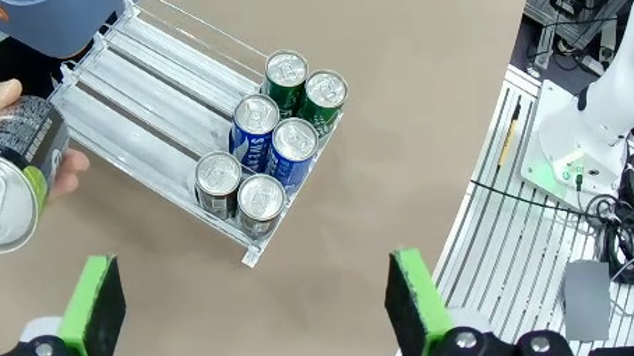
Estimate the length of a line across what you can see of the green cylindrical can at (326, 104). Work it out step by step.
Real size ≈ 4.6 cm
Edges: (305, 94), (340, 111)
Size in pixels = √((340 - 305)² + (111 - 94)²) = 39 px
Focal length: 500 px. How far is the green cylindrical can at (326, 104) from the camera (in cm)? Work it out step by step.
Depth = focal length × real size / size in pixels = 500 × 4.6 / 39 = 59.0 cm
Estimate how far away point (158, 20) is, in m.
0.780
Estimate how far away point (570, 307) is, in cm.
72.9
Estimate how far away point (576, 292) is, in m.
0.744
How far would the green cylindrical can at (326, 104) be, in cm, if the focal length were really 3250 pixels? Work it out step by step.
Depth = focal length × real size / size in pixels = 3250 × 4.6 / 39 = 383.3 cm
